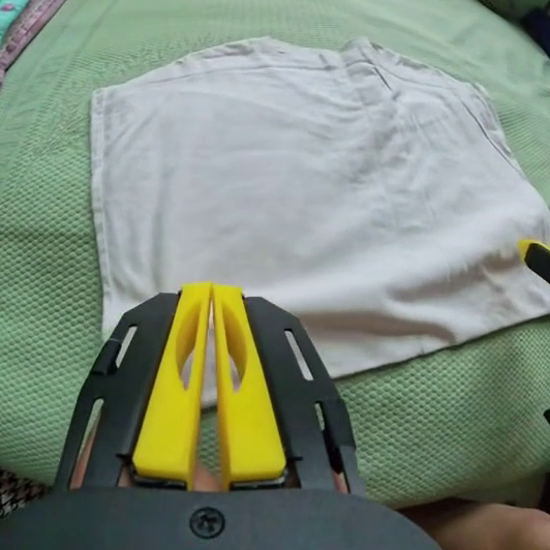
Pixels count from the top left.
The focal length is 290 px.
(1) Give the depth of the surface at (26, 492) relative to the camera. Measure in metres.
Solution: Somewhere near 0.322 metres.
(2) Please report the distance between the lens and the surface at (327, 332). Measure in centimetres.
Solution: 26.3 centimetres or so.
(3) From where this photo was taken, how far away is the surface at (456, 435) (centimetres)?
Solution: It's about 26.2 centimetres away.
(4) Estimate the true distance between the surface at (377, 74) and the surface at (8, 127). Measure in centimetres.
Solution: roughly 51.9 centimetres
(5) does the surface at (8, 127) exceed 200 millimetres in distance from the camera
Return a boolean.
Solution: true
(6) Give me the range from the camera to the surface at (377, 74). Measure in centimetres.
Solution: Its depth is about 35.8 centimetres.
